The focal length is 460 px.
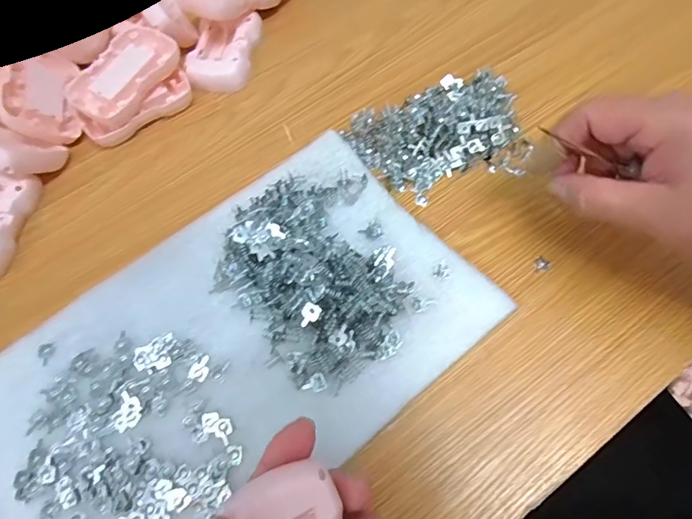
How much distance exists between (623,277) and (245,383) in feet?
0.812

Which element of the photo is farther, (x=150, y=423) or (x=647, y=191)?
(x=150, y=423)

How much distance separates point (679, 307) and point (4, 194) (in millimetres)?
469

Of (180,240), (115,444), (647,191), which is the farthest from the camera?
(180,240)

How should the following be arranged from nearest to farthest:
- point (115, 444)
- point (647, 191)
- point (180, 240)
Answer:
point (647, 191)
point (115, 444)
point (180, 240)

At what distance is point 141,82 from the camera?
35.9 centimetres

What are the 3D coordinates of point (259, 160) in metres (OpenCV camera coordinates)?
(-0.067, -0.077, 0.355)

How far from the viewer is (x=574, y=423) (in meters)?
0.262

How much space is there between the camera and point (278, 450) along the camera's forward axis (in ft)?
0.719

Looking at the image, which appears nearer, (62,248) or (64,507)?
(64,507)

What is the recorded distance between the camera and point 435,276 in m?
0.295

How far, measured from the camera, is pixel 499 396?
0.885 ft

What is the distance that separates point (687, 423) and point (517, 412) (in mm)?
259

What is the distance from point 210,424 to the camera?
0.263m

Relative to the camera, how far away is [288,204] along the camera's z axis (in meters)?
0.308

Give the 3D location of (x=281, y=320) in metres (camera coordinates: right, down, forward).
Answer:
(-0.039, 0.037, 0.279)

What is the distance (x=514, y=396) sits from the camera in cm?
26.9

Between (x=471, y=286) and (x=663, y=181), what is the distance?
0.376 ft

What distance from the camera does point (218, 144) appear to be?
0.361 m

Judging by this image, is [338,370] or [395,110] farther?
[395,110]

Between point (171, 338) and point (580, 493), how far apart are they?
419mm

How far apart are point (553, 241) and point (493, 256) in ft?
0.139

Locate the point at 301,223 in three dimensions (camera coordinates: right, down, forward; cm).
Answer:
(-2.9, -2.4, 30.0)
